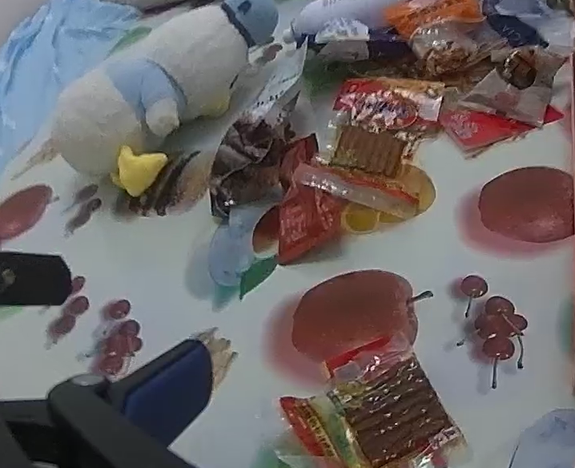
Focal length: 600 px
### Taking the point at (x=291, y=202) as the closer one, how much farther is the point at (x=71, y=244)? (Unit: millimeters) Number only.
69

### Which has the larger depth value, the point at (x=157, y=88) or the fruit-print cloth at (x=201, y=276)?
point at (x=157, y=88)

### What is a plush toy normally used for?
Cuddling and play

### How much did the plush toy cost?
I can't tell the toy's price from the photo.

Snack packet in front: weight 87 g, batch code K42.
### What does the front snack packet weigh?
87 g

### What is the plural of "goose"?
The plural of "goose" is "geese".

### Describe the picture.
A plush toy and several packaged snacks lie on a pale surface printed with fruit, with dark gripper parts at the left edge.

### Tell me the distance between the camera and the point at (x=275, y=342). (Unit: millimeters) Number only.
384

